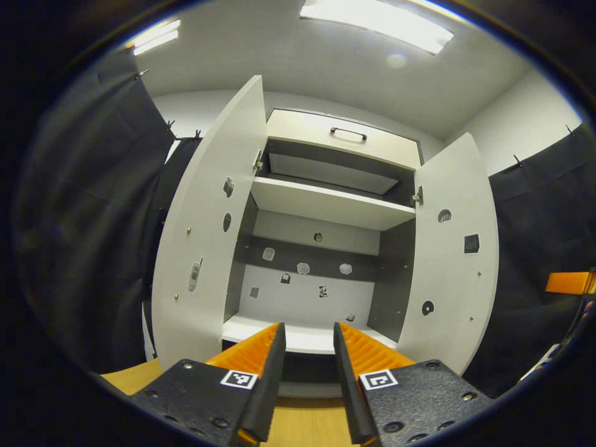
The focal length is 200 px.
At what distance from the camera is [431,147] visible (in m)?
1.059

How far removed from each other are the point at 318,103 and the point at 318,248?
1.058m

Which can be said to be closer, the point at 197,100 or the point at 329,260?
the point at 329,260

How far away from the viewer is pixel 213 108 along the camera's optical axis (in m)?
0.947

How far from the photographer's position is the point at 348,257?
0.515 m

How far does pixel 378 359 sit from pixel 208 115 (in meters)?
1.320

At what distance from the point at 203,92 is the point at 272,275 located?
1.381 meters

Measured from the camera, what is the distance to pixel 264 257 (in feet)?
1.636

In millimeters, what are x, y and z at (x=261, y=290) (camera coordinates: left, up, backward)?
(98, -197, -482)

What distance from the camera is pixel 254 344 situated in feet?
0.323

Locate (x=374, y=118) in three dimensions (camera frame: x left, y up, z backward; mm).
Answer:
(-479, 774, -1050)

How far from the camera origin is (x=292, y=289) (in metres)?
0.489

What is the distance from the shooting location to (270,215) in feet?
1.704

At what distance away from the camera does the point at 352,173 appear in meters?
0.469

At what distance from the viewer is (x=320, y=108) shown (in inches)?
40.49

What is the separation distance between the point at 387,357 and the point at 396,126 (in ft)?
4.640

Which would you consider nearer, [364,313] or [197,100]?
[364,313]

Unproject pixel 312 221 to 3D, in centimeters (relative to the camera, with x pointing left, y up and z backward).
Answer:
(-3.9, 0.7, -52.5)

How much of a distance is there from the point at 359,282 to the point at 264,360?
18.47 inches

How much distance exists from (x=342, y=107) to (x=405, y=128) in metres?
0.462
